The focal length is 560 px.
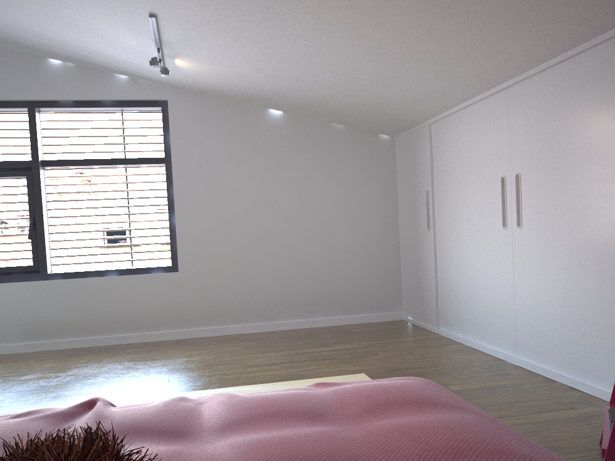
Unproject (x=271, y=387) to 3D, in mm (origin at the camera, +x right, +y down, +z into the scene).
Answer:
(-213, 919, 3206)

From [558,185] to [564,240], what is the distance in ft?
0.99

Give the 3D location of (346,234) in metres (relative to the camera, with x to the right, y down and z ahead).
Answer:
(0.37, 0.04, 5.26)

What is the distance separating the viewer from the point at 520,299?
135 inches

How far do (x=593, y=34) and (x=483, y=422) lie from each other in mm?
2175

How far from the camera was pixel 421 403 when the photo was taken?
1390 millimetres

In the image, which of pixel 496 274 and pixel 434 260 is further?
pixel 434 260

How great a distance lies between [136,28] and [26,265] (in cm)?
238

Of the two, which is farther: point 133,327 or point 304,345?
point 133,327

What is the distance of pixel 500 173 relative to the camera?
3617 mm

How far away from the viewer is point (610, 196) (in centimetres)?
267

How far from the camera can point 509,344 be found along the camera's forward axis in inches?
141

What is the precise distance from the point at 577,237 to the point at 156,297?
11.3 feet

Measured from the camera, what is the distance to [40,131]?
4886 millimetres

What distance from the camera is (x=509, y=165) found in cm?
351

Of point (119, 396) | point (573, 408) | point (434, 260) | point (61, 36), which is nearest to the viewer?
point (573, 408)

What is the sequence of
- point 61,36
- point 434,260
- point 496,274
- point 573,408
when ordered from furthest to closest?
point 434,260 → point 61,36 → point 496,274 → point 573,408

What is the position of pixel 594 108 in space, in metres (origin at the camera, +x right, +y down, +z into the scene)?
(1.41, -0.60, 2.77)

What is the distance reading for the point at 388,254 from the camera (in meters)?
5.34

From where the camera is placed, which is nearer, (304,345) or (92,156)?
(304,345)

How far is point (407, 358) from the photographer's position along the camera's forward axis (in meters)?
3.77

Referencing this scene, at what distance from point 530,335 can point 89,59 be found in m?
3.91

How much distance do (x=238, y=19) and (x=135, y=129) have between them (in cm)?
218
